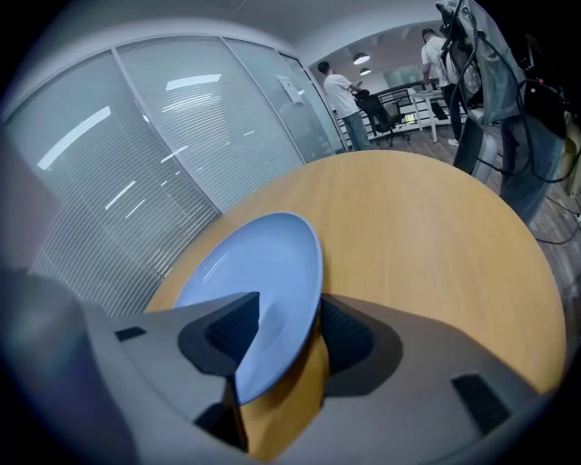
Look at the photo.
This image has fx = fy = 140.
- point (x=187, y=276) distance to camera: 33.6cm
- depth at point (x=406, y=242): 9.9cm
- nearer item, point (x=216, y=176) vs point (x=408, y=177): point (x=408, y=177)
